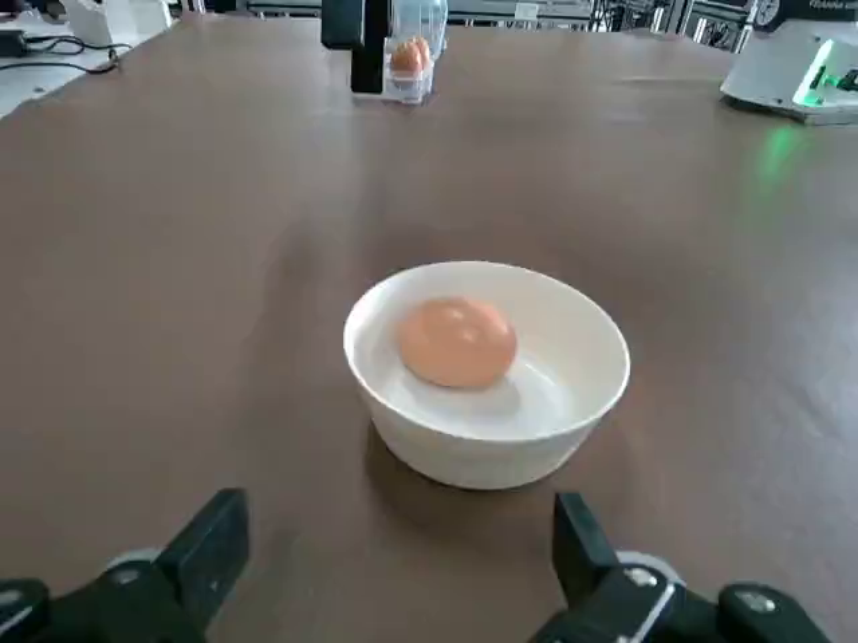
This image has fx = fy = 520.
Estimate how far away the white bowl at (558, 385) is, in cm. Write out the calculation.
Actual span: about 11.4 cm
Edge pixels: (381, 281), (576, 448)
Span in pixels = sqrt((576 - 381)^2 + (448 - 281)^2) = 257 px
Distance = focal length * actual span / span in pixels = 520 * 11.4 / 257 = 23.1 cm
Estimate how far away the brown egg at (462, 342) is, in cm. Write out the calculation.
Actual span: about 5.6 cm
Edge pixels: (398, 342), (516, 342)
Span in pixels = 516 - 398 = 118 px
Distance = focal length * actual span / span in pixels = 520 * 5.6 / 118 = 24.7 cm
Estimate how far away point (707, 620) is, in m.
0.092
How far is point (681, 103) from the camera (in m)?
0.745
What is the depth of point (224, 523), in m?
0.125
